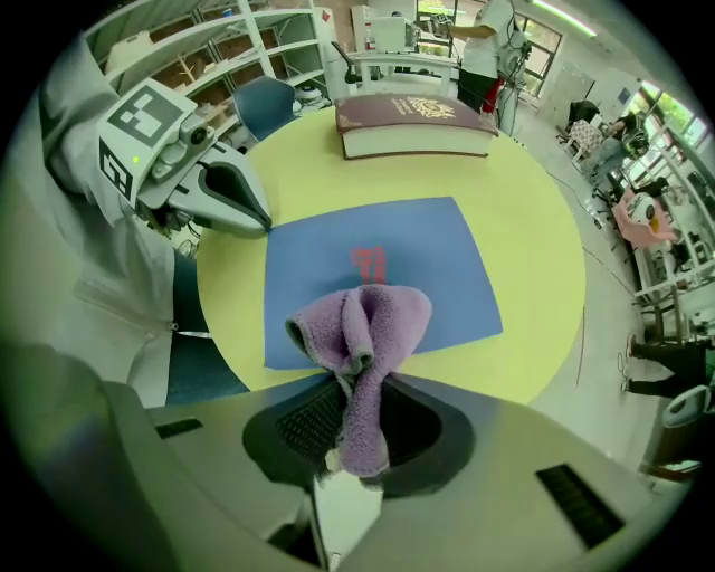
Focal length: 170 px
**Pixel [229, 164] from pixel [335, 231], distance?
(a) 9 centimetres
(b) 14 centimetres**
b

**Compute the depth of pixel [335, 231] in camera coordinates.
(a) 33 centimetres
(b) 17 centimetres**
b

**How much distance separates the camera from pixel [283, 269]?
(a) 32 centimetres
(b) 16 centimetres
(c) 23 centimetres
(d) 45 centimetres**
b

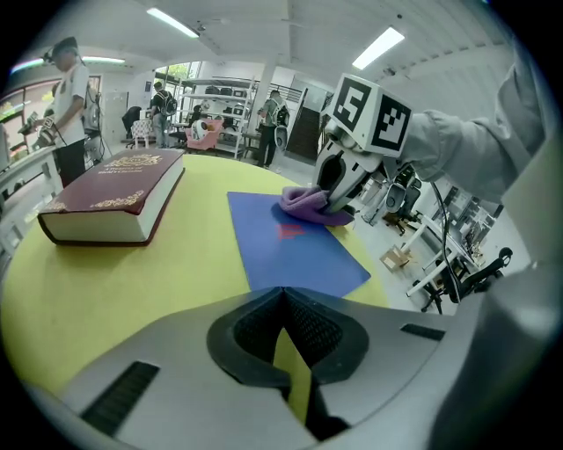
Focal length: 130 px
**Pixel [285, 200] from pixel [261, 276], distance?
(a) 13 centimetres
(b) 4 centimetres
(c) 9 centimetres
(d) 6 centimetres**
a

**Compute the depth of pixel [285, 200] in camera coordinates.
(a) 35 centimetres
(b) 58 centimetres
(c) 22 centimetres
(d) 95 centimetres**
c

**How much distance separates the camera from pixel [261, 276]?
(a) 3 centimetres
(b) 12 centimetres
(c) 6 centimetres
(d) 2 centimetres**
b

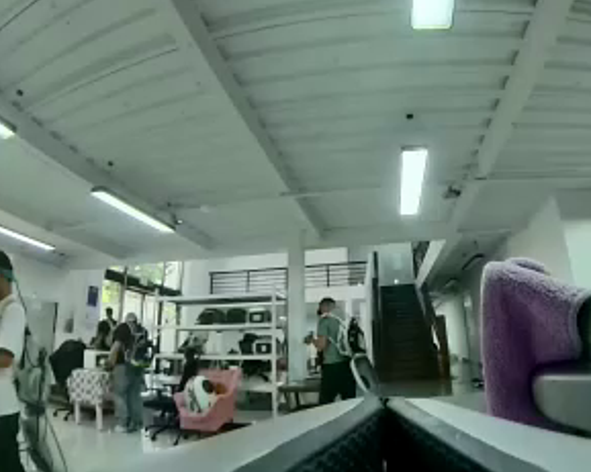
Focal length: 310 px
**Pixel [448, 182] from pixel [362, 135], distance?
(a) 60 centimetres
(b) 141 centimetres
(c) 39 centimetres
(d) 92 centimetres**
b

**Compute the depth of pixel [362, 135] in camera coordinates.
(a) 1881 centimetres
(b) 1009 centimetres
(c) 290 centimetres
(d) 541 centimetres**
c

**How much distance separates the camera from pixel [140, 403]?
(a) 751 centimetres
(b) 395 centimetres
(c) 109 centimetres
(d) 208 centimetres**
b

